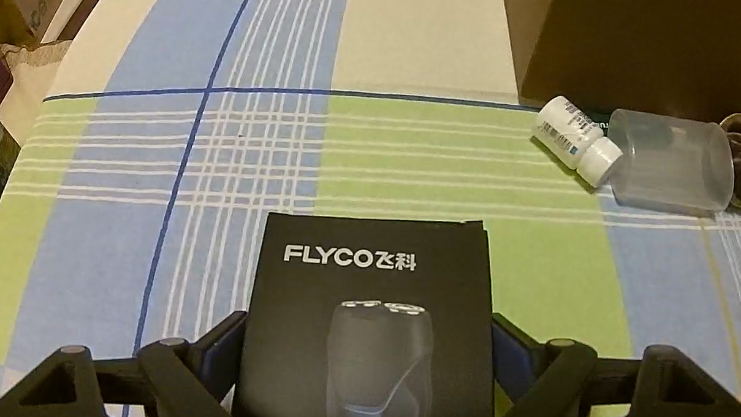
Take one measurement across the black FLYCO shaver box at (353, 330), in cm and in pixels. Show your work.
Actual span ~ 6.5 cm
Endpoints: (247, 326), (490, 337)
Apparent span = sqrt((490 - 247)**2 + (337 - 326)**2) = 243 px
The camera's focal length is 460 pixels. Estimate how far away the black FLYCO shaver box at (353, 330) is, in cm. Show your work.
Distance from the camera = focal length * actual span / apparent span = 460 * 6.5 / 243 = 12.3 cm
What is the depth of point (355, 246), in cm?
12.9
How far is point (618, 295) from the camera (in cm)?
19.3
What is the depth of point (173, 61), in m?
0.266
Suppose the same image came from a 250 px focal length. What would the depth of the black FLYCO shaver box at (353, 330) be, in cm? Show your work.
Distance from the camera = focal length * actual span / apparent span = 250 * 6.5 / 243 = 6.7 cm
